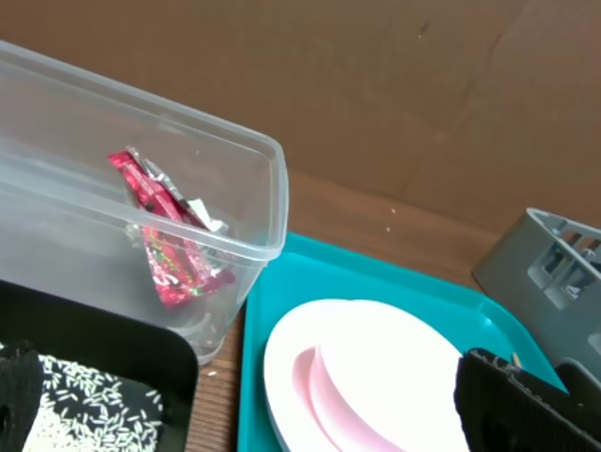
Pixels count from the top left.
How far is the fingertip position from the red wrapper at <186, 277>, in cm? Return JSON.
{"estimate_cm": 16.1}
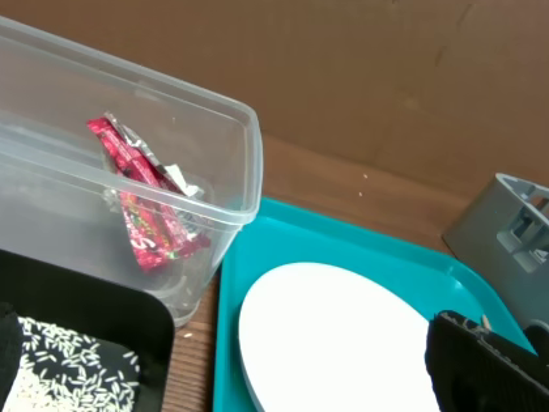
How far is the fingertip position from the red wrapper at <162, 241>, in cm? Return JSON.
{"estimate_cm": 16.2}
